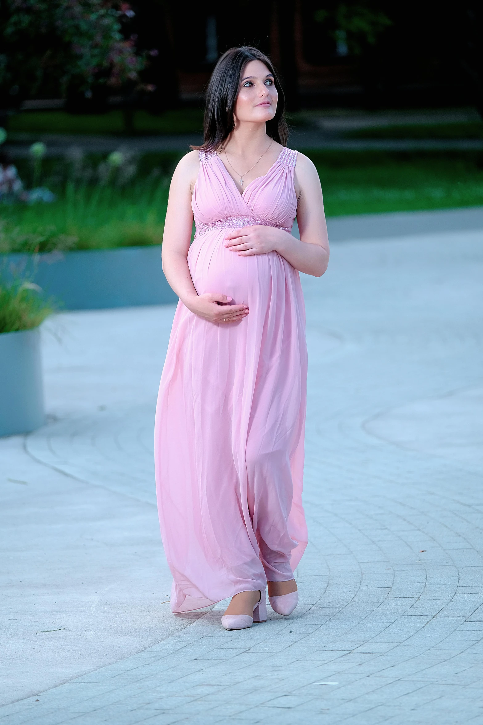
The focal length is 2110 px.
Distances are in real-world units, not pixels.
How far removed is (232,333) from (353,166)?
51114mm

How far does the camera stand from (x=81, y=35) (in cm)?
2877

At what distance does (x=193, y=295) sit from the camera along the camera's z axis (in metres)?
7.64

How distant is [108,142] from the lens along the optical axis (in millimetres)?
61125

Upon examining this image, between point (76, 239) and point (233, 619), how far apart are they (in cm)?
1366

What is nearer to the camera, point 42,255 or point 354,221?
point 42,255

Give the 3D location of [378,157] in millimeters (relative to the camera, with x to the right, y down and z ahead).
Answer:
(3941, -5862, 60406)

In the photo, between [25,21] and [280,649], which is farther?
[25,21]

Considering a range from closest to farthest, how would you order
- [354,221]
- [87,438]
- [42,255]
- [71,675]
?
[71,675] < [87,438] < [42,255] < [354,221]

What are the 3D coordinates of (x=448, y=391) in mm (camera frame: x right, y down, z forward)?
(1559, 222, 15883)

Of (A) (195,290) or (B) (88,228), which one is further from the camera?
(B) (88,228)

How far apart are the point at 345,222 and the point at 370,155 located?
2480cm

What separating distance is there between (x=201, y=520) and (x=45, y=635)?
0.71 m

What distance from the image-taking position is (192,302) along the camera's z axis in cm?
760

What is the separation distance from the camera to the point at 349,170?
56.9 meters

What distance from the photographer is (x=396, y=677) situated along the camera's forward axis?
21.8 feet

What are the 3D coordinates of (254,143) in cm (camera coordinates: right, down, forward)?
(5, -82, 788)

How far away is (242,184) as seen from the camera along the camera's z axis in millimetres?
7777

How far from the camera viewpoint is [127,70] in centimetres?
2950

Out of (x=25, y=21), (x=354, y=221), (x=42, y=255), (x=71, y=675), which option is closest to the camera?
(x=71, y=675)

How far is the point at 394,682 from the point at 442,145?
57.6m

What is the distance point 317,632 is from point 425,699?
1.28m

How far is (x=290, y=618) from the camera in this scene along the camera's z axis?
7902 millimetres
